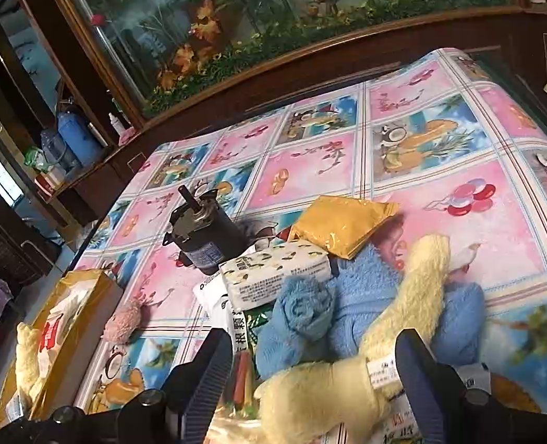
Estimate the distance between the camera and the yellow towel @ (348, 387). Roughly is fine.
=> 14cm
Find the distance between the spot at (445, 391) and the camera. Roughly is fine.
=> 7cm
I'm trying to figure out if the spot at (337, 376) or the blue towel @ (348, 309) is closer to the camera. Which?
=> the spot at (337, 376)
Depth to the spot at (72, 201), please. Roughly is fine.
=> 198cm
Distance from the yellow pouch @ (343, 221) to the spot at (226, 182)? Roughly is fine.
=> 27cm
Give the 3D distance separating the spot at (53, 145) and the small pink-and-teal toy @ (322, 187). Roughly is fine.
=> I can't see the small pink-and-teal toy here.
